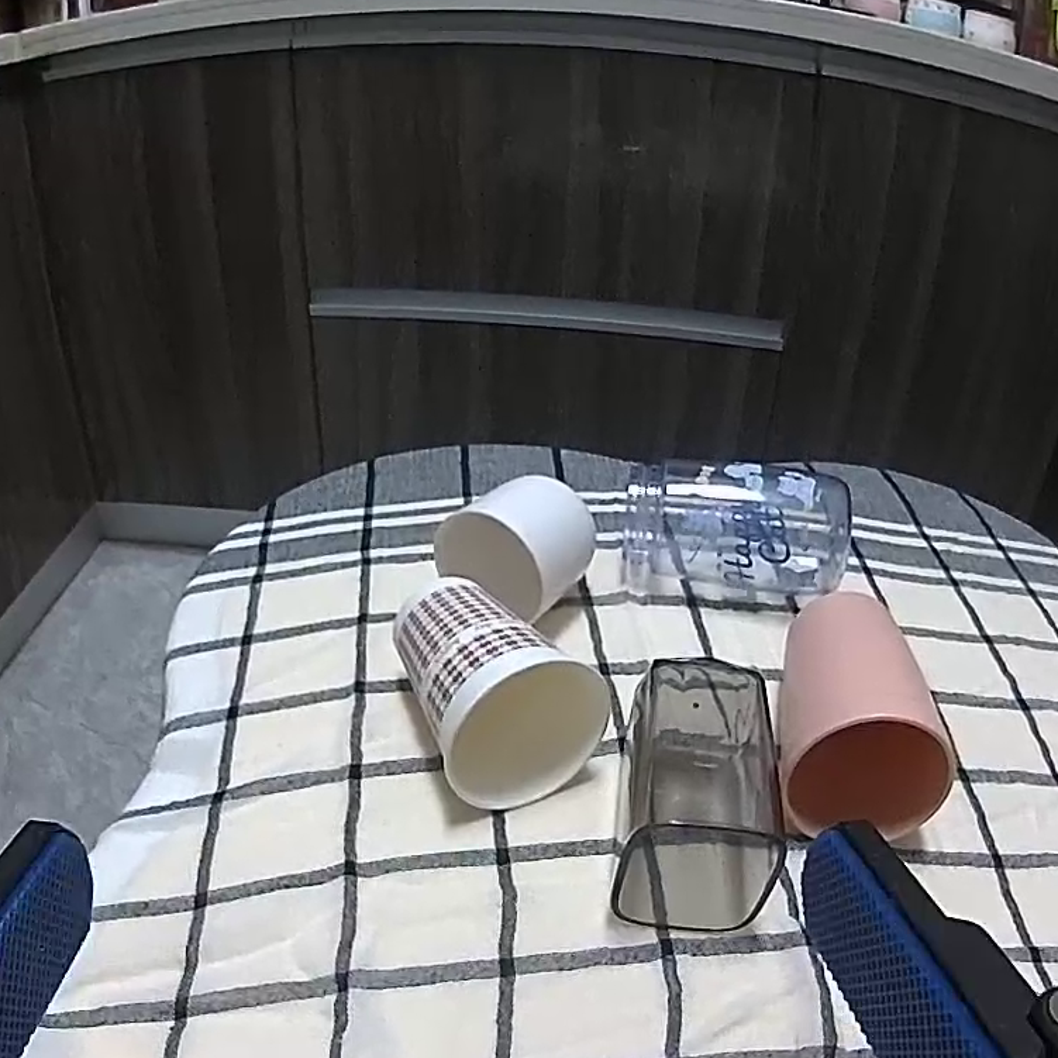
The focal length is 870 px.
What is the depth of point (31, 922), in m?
0.086
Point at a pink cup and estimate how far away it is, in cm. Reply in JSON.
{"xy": [836, 768], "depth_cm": 34.4}
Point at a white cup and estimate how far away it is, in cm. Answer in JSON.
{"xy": [514, 710], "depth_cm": 33.6}
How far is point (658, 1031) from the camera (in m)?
0.275
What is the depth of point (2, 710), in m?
1.072
